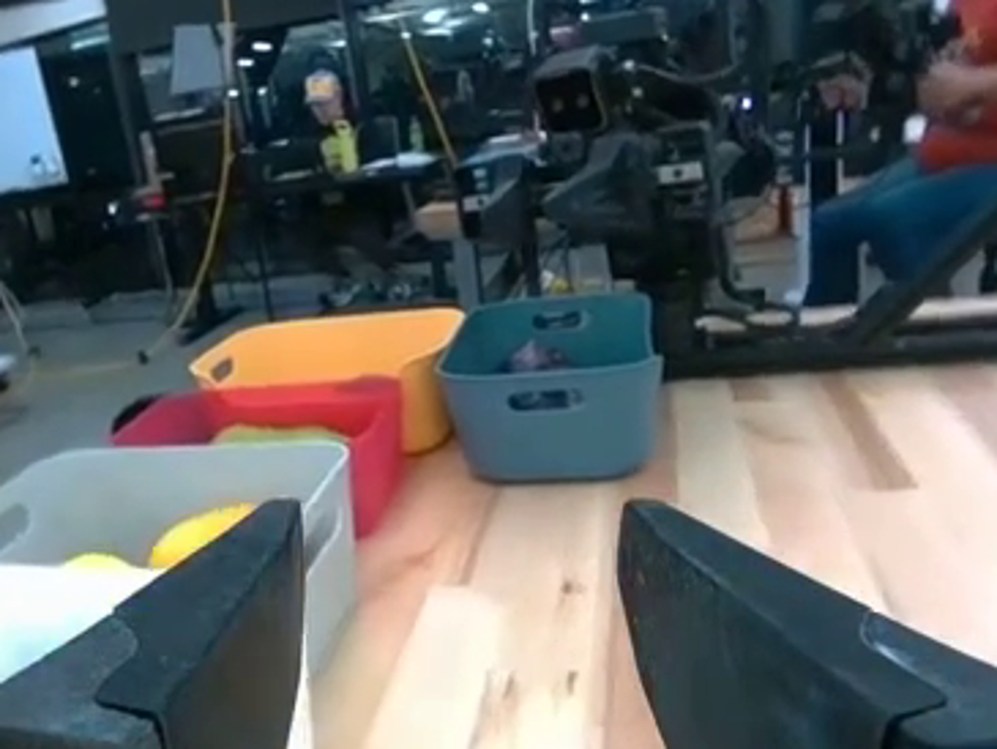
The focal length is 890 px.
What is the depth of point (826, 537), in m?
0.46
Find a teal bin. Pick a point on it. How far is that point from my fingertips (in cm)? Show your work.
Where the fingertips would meet: pixel (462, 546), depth ≈ 11.0 cm
Teal bin: pixel (555, 425), depth ≈ 55.6 cm
Ahead = object depth - fingertip depth = 55.6 - 11.0 = 44.6 cm
Right of the fingertips ≈ 10.0 cm
Down from the fingertips ≈ 0.2 cm
Straight-line distance = sqrt(ahead^2 + right^2 + down^2) = sqrt(44.6^2 + 10.0^2 + 0.2^2) = 45.7 cm
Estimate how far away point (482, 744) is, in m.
0.36
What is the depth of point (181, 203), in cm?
387.3
